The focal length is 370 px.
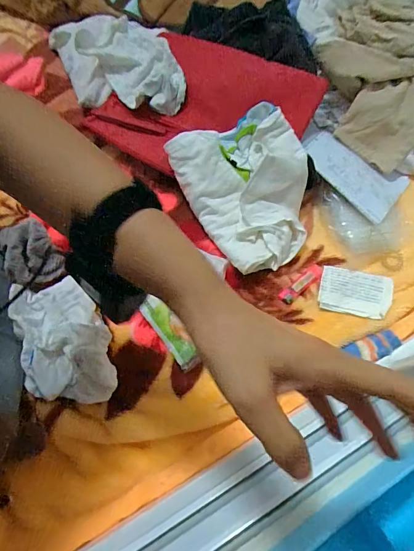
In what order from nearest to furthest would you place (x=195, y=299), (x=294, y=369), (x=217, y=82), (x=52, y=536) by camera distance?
(x=294, y=369) → (x=195, y=299) → (x=52, y=536) → (x=217, y=82)

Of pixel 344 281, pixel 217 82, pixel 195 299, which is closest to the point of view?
pixel 195 299

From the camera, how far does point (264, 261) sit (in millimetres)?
555

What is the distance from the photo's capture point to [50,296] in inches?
19.95

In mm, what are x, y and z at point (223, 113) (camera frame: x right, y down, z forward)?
(33, -317, 726)

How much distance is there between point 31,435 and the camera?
47.8cm

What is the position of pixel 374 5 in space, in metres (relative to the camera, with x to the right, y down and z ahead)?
(0.282, -0.456, 0.627)

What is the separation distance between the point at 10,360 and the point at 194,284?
36.1cm

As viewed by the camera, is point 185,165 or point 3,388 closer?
point 3,388

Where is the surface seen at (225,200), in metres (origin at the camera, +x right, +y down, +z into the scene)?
(0.029, -0.115, 0.570)

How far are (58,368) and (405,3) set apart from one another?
2.631 feet

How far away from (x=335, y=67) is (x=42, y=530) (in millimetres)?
790

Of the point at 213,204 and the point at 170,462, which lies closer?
the point at 170,462

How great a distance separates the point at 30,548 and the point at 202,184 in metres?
0.522

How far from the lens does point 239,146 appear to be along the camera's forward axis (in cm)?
58.3

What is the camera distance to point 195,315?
22.1 centimetres

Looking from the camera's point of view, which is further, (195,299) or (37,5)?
(37,5)

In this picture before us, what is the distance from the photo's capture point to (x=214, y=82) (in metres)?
0.673

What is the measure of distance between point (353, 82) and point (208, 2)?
284 mm

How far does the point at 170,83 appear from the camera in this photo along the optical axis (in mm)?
623

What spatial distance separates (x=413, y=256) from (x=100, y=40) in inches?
25.50

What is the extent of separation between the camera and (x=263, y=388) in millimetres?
194

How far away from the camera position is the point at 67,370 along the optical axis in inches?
19.24
